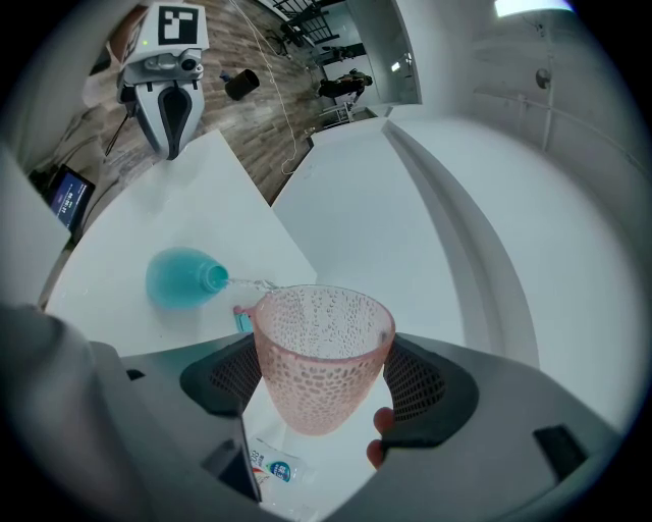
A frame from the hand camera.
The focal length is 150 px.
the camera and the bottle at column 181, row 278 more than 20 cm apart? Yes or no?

no

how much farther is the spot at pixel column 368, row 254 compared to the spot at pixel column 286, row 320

About 64.4 cm.

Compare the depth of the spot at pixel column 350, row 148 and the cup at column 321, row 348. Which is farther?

The spot at pixel column 350, row 148 is deeper.

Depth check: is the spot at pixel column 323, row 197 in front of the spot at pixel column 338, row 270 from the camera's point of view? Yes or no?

no

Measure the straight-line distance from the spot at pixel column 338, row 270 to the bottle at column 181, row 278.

Approximately 65.6 cm.

